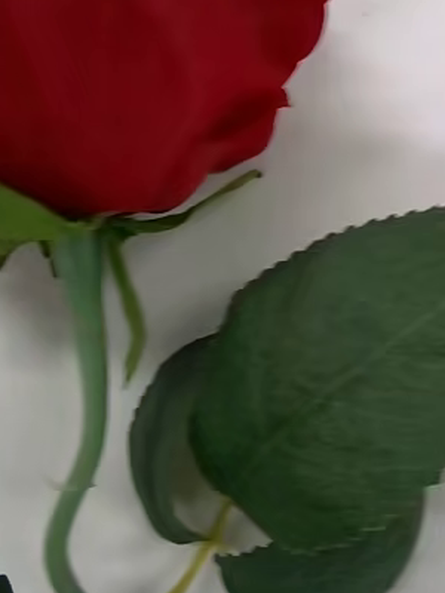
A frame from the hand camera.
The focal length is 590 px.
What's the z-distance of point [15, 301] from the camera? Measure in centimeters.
13.9 centimeters
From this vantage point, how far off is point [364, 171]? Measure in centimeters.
12.4 centimeters
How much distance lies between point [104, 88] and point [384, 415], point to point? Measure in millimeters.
57 millimeters
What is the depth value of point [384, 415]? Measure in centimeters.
8.1 centimeters
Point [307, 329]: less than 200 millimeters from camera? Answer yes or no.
Yes
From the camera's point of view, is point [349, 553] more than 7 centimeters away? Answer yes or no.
Yes
